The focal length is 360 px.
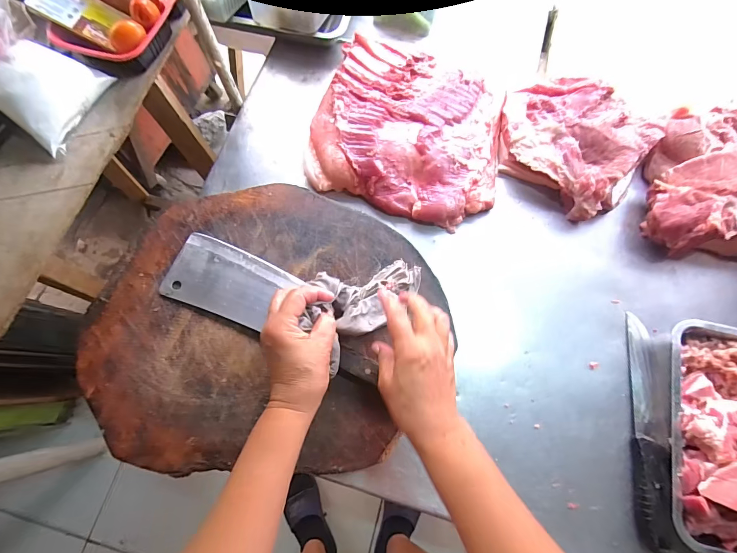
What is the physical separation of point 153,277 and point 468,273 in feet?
1.552

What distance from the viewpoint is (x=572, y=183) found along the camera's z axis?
603 millimetres

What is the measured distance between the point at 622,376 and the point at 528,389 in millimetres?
147

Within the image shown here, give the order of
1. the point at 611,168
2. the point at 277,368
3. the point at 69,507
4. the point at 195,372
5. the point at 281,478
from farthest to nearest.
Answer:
the point at 69,507 → the point at 611,168 → the point at 195,372 → the point at 277,368 → the point at 281,478

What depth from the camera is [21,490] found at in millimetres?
1099

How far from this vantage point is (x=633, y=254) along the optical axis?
62.2 cm

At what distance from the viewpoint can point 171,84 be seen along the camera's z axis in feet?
4.350

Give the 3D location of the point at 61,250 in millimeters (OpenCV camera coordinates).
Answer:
(-1120, -94, 1324)

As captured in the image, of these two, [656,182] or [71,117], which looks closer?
[71,117]

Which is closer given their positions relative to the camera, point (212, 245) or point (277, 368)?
point (277, 368)

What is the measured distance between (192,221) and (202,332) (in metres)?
0.159

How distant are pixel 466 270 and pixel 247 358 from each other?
1.219ft

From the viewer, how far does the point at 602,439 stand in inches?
20.87

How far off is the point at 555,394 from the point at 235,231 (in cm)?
52.9

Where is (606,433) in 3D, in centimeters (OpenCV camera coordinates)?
(35.0, 23.0, 53.3)

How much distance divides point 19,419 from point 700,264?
1.576 meters

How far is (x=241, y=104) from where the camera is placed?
68.6cm

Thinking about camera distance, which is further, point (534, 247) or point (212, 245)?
point (534, 247)

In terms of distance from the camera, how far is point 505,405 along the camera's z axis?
0.548 metres

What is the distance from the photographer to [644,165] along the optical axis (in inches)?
25.62

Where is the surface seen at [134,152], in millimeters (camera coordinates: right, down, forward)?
(-781, -412, 1210)

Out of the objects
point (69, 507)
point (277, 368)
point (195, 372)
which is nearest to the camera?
point (277, 368)

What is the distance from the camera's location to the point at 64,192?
46.8 cm
